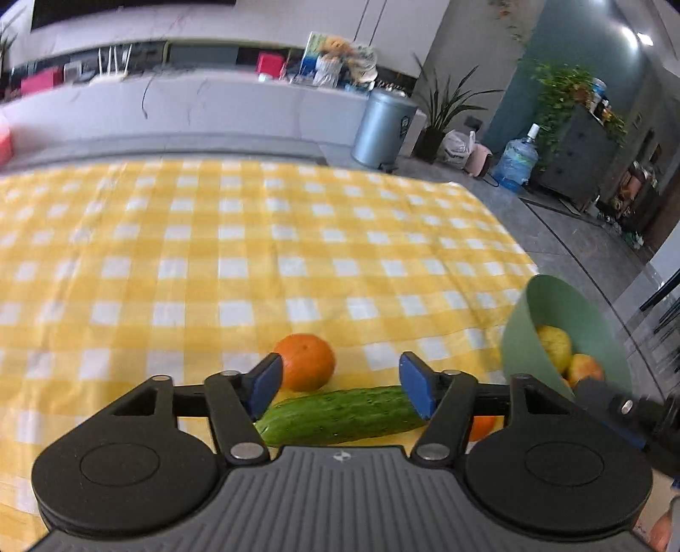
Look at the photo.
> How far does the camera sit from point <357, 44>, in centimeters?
142.2
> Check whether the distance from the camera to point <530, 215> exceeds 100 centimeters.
yes
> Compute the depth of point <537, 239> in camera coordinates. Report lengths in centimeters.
167.9
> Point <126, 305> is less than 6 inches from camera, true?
no
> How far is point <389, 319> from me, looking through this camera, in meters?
0.318
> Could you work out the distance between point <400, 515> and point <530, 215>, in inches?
93.1
